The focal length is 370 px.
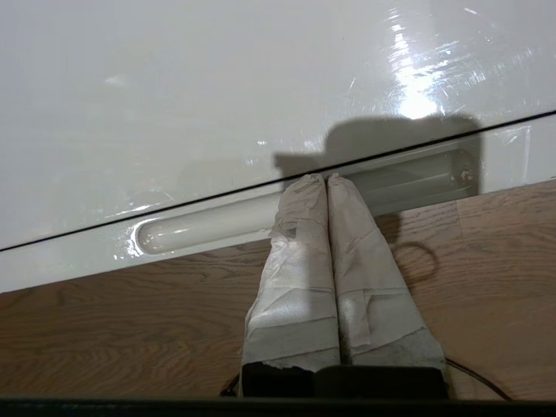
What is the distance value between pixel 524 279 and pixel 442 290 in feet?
0.46

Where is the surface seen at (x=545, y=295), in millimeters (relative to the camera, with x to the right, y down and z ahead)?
(470, 152, 633)

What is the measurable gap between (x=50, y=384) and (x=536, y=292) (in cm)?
116.7

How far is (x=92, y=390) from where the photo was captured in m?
0.96

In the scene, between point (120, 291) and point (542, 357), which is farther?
point (120, 291)

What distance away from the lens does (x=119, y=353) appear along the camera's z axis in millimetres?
920

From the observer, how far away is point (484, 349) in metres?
0.67

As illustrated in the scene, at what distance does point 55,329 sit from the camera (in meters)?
0.97

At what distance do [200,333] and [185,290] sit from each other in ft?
0.34

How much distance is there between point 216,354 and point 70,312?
40.1 cm

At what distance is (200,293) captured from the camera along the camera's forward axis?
2.729ft

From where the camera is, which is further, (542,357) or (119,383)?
(119,383)

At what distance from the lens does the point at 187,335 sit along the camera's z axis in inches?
33.72

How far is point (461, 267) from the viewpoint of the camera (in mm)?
668

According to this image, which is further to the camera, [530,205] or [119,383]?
[119,383]

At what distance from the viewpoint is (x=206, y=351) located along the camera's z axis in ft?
2.78

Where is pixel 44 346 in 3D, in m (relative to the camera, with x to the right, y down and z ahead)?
(-0.611, 0.360, 0.986)

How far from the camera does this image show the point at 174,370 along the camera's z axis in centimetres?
88.1

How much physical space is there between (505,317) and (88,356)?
954 millimetres

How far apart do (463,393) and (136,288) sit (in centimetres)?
72.5

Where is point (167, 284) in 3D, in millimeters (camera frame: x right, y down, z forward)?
(-252, 173, 853)
